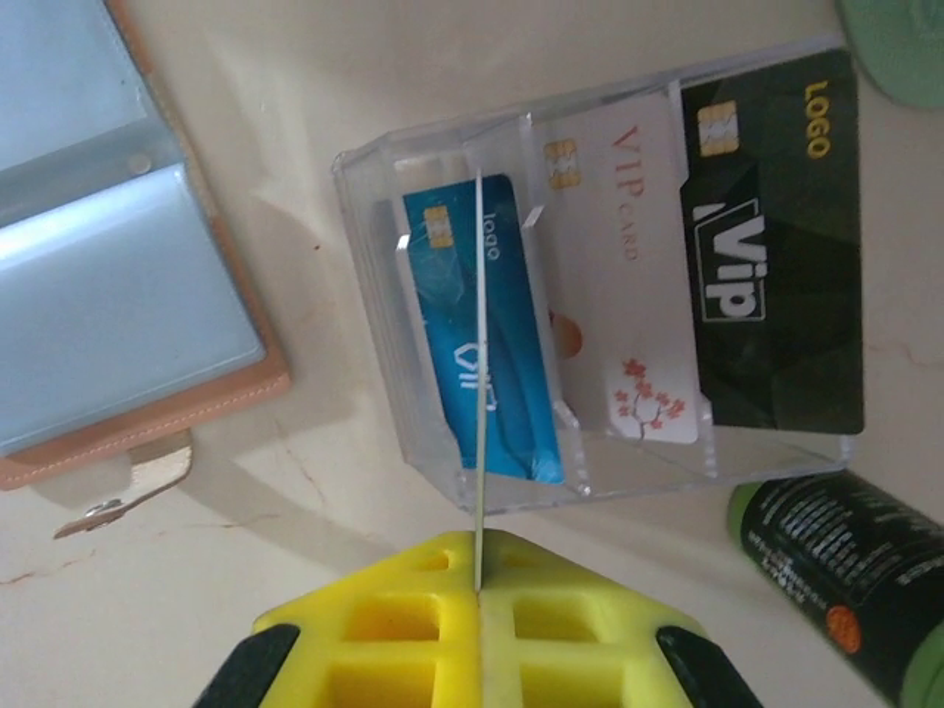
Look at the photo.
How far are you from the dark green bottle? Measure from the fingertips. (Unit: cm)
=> 12.9 cm in a straight line.
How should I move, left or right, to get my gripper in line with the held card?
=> Right.
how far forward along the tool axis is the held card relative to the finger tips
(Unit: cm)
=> Approx. 6.8 cm.
